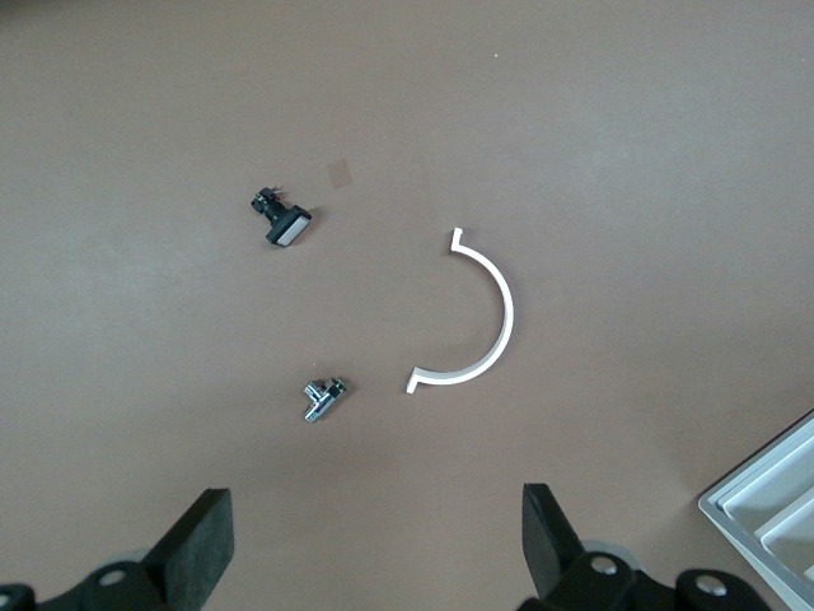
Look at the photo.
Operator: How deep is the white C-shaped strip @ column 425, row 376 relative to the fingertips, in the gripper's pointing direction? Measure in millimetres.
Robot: approximately 402 mm
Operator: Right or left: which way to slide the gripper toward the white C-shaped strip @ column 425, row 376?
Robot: right
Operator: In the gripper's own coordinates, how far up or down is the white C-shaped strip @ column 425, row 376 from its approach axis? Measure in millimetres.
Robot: 48 mm down
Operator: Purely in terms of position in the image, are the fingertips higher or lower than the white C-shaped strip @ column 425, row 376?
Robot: lower
